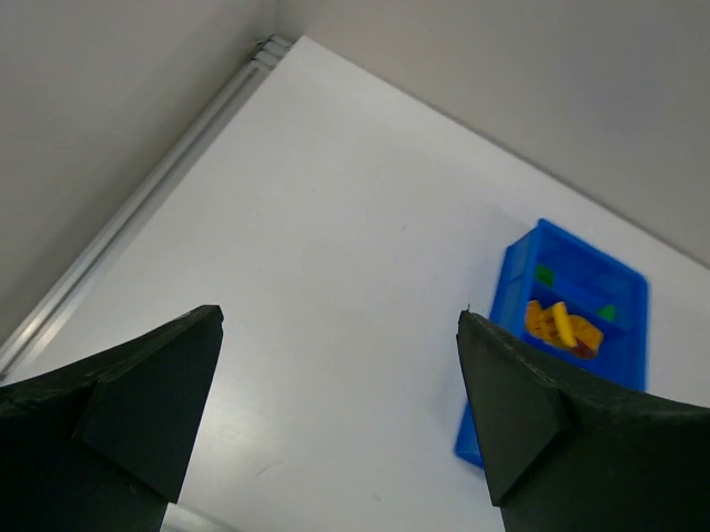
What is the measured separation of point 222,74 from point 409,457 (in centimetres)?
61.6

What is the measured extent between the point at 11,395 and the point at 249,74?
2.376 ft

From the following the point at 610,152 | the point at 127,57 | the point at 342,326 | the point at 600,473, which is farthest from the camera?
the point at 610,152

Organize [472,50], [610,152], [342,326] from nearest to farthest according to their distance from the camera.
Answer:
[342,326] → [472,50] → [610,152]

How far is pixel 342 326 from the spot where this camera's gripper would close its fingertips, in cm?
40.7

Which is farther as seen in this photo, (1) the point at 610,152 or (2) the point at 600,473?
(1) the point at 610,152

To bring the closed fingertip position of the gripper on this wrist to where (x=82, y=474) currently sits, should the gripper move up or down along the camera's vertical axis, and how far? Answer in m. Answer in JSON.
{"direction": "down", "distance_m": 0.019}

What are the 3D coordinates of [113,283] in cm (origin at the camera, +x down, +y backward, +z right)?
(1.5, -49.2, -27.5)

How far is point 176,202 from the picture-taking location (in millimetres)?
554

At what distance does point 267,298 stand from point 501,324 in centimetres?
30.5

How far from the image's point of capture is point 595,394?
0.252ft

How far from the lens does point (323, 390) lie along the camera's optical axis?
1.683 feet

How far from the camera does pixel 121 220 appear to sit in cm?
53.4

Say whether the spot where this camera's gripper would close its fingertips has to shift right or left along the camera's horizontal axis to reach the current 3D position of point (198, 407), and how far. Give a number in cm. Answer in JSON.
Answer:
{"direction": "left", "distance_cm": 4.1}

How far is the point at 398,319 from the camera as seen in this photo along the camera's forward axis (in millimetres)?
580

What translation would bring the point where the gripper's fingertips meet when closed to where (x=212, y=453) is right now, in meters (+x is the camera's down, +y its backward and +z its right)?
(0.176, -0.304, -0.143)

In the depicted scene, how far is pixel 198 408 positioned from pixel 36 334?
434 mm

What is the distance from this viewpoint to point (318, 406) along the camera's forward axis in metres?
0.50

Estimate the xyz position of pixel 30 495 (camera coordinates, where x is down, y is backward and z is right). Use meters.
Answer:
(0.034, -0.065, -0.049)

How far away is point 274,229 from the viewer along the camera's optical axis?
579mm

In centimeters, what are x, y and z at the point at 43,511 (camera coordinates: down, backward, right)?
(3.9, -6.9, -5.0)

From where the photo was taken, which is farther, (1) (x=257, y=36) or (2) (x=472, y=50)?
(1) (x=257, y=36)

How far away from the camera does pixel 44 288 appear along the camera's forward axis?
491mm

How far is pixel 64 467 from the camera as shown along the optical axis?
0.07 meters

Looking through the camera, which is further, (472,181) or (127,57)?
(472,181)

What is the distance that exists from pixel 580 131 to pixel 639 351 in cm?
35.5

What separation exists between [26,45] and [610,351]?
0.75 meters
